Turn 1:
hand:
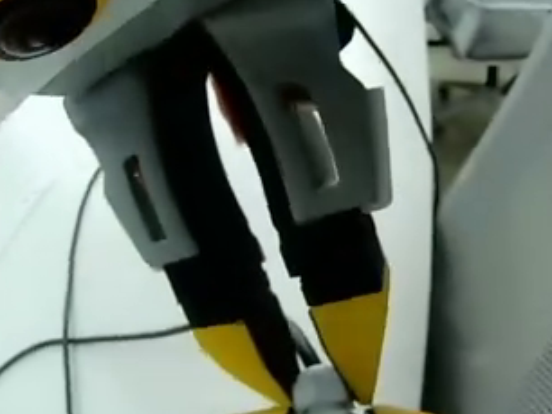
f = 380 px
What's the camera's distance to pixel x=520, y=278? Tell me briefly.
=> 191 mm.
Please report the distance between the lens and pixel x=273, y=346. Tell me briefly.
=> Looks like 113 mm.
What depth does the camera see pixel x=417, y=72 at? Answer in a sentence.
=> I'd say 501 mm.
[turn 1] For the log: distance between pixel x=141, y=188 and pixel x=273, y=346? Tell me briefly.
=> 63 mm or so.
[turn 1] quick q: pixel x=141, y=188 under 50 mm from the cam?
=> no
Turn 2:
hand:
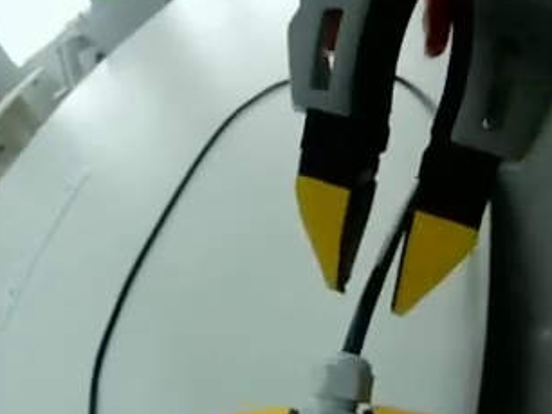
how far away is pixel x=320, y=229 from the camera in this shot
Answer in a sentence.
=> Its depth is about 131 mm.
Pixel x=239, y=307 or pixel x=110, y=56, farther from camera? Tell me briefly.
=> Pixel x=110, y=56.
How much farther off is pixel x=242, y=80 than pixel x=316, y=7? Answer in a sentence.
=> Pixel x=242, y=80 is farther by 437 mm.
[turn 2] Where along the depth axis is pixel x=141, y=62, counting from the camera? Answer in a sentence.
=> I'd estimate 924 mm.
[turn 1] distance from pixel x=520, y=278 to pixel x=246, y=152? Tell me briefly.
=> Roughly 336 mm in a straight line.
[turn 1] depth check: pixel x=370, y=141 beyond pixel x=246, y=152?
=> no
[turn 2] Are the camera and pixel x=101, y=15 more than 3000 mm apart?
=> no
